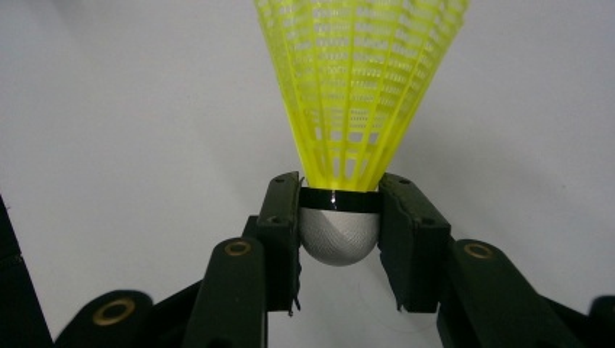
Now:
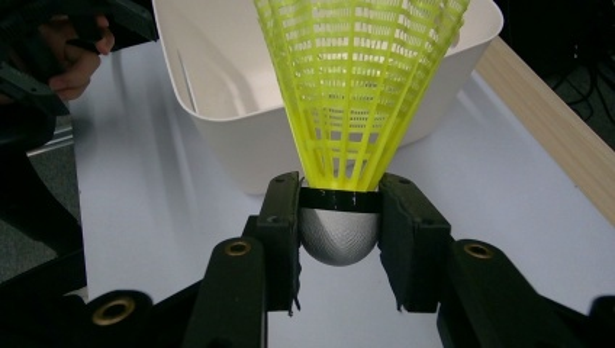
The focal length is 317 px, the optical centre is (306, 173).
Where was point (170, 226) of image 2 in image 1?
[62, 27]
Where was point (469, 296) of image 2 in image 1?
on the gripper
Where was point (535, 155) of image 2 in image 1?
out of view
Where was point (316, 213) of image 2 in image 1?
moved
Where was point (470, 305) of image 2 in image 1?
on the gripper
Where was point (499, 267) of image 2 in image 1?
on the gripper
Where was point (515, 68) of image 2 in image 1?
out of view
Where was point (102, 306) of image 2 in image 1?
on the gripper
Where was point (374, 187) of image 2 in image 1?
on the gripper
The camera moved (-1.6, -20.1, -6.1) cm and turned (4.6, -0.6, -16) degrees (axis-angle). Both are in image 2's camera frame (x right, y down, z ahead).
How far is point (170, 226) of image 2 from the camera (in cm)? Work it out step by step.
Match in image 1: (62, 27)
Lens distortion: small
Without the rotation = (62, 27) rotated by (-4.6, 0.6, 16) degrees = (121, 0)
Parallax in y = 0 - 226 = -226 px
Pixels from centre = 0 - 173 = -173 px
Depth = (focal length · move down - pixels from centre · move ahead) / parallax = (317 · (-20.1) - (-173) · (-6.1)) / (-226) = (-6371.7 - 1055.3) / (-226) = -7427 / (-226) = 32.9 cm
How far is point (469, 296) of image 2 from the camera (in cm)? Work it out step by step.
Match in image 1: it moves with the camera, so can't triangulate
Estimated depth ≈ 5.7 cm
